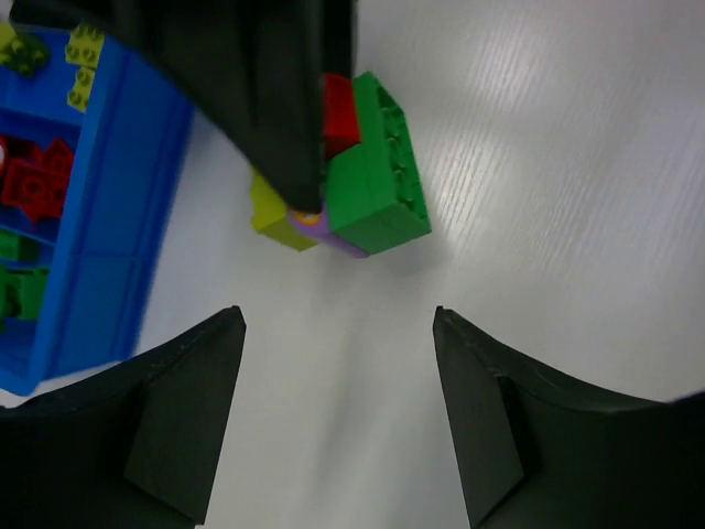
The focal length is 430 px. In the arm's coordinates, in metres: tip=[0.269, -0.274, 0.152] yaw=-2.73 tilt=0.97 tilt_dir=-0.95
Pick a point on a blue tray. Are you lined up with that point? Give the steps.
Blue tray: pixel (128, 140)
Where the gripper would land if lowered vertically: (408, 306)
Offset right in the picture ≈ -0.170 m
Offset up in the picture ≈ 0.109 m
Picture right, in the arm's axes = (cos(yaw), sin(yaw)) = (cos(-2.73), sin(-2.73)) = (-0.916, -0.400)
Picture up, in the arm's axes = (-sin(yaw), cos(yaw)) = (0.400, -0.916)
Move = offset right × picture right + offset up × picture up = -0.170 × (-0.916, -0.400) + 0.109 × (0.400, -0.916) = (0.199, -0.032) m
Target = tip + move = (0.269, -0.274) + (0.199, -0.032) = (0.468, -0.306) m
Length of the move = √(0.199² + (-0.032)²) = 0.202 m
Lined up (within 0.02 m)? 0.202 ≥ 0.02, so no
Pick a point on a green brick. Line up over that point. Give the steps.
Green brick: pixel (15, 247)
Where the gripper would land if lowered vertically: (408, 306)
Offset right in the picture ≈ -0.308 m
Offset up in the picture ≈ 0.048 m
Picture right, in the arm's axes = (cos(yaw), sin(yaw)) = (cos(-2.73), sin(-2.73)) = (-0.916, -0.400)
Picture up, in the arm's axes = (-sin(yaw), cos(yaw)) = (0.400, -0.916)
Move = offset right × picture right + offset up × picture up = -0.308 × (-0.916, -0.400) + 0.048 × (0.400, -0.916) = (0.301, 0.079) m
Target = tip + move = (0.269, -0.274) + (0.301, 0.079) = (0.570, -0.195) m
Length of the move = √(0.301² + 0.079²) = 0.311 m
Lined up already (within 0.02 m)? 0.311 ≥ 0.02, so no
